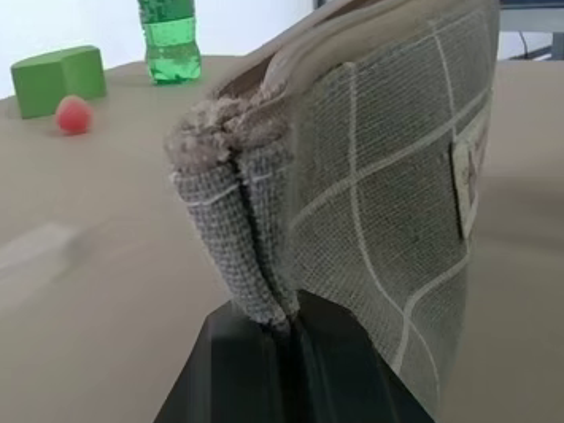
Question: Quick check: how far is the surface at (5, 323) from the surface at (380, 269)?
Answer: 19.3cm.

Question: Is the surface at (417, 337) nearer the camera than the surface at (291, 153) is? Return a boolean.
Answer: False

Question: So how much further back is the surface at (5, 323) than the surface at (275, 390), then?
Answer: 19.3cm.

